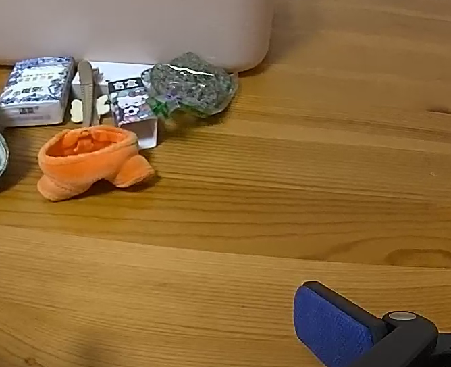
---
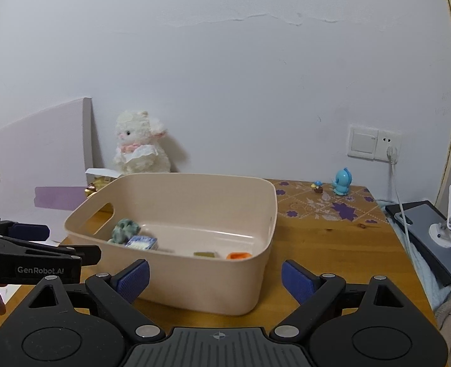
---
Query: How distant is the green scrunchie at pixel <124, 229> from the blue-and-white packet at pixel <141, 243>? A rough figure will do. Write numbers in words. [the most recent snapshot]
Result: six centimetres
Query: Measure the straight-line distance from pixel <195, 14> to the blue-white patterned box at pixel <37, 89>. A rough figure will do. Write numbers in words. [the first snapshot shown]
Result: twelve centimetres
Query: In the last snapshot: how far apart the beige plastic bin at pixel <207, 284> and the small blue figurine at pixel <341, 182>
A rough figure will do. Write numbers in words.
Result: forty-seven centimetres
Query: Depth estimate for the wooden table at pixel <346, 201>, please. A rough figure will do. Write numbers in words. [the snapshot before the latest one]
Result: twenty-nine centimetres
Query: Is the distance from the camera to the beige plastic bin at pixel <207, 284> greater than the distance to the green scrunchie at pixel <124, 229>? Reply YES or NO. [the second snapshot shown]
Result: NO
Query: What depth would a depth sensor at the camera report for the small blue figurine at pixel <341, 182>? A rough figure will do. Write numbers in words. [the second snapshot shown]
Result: fifty-six centimetres
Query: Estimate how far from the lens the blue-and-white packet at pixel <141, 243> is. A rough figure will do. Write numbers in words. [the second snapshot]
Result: thirty-four centimetres
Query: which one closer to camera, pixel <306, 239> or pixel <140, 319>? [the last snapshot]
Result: pixel <140, 319>
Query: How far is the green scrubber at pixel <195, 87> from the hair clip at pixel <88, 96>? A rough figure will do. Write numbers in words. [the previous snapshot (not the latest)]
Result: eight centimetres
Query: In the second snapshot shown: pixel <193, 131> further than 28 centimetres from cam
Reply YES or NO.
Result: YES
